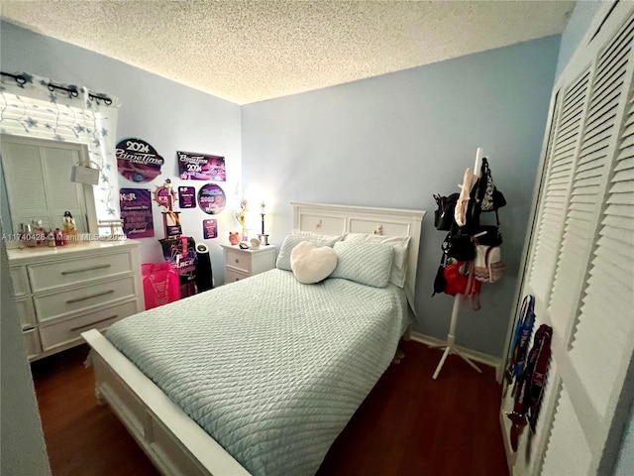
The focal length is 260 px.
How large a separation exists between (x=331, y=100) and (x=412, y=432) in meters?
2.69

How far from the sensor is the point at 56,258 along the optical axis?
5.79 feet

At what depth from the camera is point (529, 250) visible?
1649mm

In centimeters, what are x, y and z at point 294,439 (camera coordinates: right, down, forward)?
(-8, 70, 90)

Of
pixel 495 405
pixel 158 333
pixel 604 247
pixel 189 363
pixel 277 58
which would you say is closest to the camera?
pixel 604 247

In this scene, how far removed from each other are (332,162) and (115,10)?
1830 mm

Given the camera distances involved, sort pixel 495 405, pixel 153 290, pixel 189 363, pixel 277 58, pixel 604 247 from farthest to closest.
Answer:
pixel 153 290
pixel 277 58
pixel 495 405
pixel 189 363
pixel 604 247

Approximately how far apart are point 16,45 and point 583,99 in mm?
3286

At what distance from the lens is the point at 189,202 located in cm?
288

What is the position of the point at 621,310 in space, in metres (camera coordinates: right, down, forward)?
(0.73, 0.18, 0.62)

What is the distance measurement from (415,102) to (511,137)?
0.76 meters

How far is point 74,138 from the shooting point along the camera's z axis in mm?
2070

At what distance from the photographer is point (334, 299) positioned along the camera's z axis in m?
1.78

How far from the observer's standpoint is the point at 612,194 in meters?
0.73

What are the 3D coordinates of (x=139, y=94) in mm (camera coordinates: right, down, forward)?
(-1637, -1318, 2381)

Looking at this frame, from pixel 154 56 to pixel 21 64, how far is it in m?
0.84

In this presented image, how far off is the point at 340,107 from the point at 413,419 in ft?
8.36

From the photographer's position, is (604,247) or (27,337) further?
(27,337)

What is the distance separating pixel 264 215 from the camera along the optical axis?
10.5ft

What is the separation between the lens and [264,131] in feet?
9.97

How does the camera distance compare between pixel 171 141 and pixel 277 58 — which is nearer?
pixel 277 58

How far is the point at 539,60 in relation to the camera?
1.69m

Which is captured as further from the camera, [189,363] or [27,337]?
[27,337]
